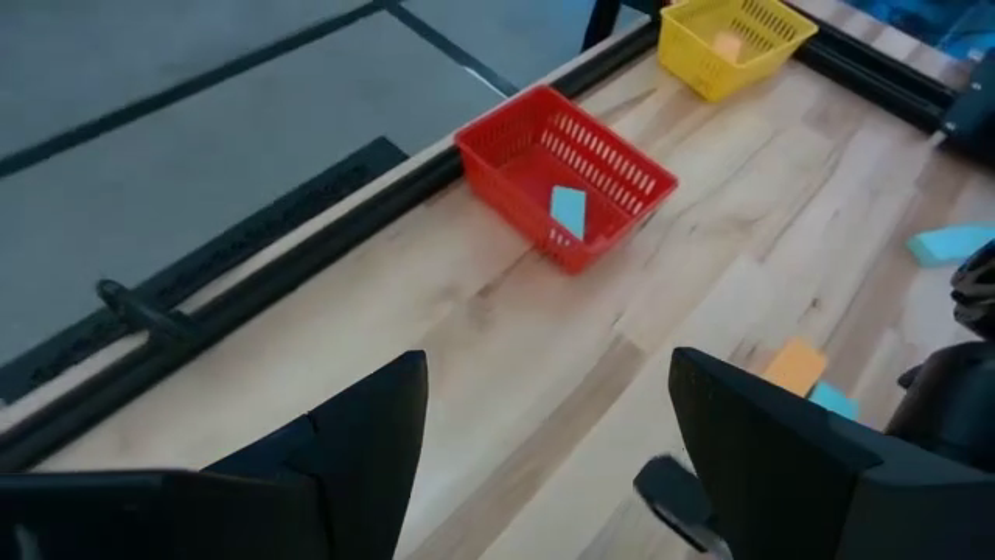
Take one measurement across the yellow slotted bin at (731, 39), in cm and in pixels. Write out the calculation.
Actual size ≈ 14.5 cm
Edges: (658, 50), (793, 50)
Size in the image = 793 - 658 = 135 px
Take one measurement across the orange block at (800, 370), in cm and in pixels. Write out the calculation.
Actual size ≈ 3.1 cm
Edges: (777, 355), (815, 380)
Size in the image = √((815 - 777)² + (380 - 355)²) = 45 px
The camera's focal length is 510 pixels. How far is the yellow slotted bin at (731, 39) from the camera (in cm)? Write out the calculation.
Distance from the camera = focal length · actual size / size in the image = 510 · 14.5 / 135 = 54.8 cm
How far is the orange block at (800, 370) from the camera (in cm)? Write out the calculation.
Distance from the camera = focal length · actual size / size in the image = 510 · 3.1 / 45 = 35.1 cm
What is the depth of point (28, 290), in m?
1.234
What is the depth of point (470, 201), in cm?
44.2
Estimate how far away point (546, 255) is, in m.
0.420
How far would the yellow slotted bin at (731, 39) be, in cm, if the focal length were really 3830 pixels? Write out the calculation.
Distance from the camera = focal length · actual size / size in the image = 3830 · 14.5 / 135 = 411.4 cm
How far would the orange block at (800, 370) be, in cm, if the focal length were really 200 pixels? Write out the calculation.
Distance from the camera = focal length · actual size / size in the image = 200 · 3.1 / 45 = 13.8 cm
